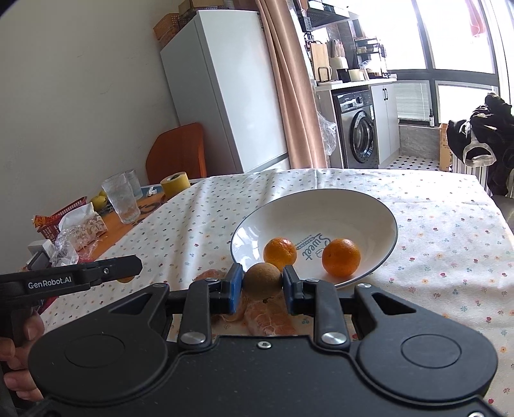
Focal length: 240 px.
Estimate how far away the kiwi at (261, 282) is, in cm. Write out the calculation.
Actual size ≈ 2.0 cm
Edge pixels: (261, 262), (261, 299)
Size in the image = 299 - 262 = 37 px
Distance = focal length * actual size / size in the image = 240 * 2.0 / 37 = 13.0 cm
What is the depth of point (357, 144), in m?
1.748
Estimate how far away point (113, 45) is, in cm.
95.7
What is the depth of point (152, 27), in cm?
107.0
